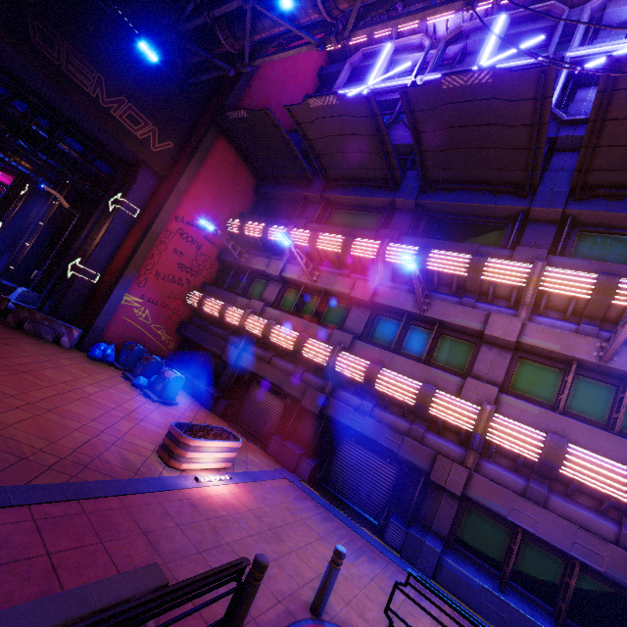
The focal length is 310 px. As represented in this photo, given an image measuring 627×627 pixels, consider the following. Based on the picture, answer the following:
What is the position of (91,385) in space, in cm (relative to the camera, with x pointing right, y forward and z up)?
(-745, 1053, -242)

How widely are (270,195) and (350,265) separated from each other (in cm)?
780

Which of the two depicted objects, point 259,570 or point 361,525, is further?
point 361,525

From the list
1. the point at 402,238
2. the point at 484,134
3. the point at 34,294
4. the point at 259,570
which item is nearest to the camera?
the point at 259,570

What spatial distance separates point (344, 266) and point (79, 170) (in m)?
15.7

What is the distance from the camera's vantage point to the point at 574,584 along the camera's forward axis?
725 cm

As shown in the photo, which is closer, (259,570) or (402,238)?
(259,570)

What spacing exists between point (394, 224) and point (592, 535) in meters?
11.4

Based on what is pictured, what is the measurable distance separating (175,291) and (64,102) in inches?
360

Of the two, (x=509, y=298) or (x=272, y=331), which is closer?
(x=509, y=298)

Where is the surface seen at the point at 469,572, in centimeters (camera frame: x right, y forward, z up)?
(405, 812, -672)

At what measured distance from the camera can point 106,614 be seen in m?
2.43

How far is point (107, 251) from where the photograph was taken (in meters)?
15.5

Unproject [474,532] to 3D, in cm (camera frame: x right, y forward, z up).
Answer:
(455, 885, -618)

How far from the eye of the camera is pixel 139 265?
1472 cm

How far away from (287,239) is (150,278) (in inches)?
315

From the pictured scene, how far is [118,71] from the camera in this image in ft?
45.6

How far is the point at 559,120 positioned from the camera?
11055mm

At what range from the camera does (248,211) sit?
1891 centimetres

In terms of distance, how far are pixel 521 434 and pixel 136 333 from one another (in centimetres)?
1624

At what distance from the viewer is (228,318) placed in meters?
15.1

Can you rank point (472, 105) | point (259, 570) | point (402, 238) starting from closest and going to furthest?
point (259, 570) < point (472, 105) < point (402, 238)

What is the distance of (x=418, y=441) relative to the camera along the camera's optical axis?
9891 millimetres
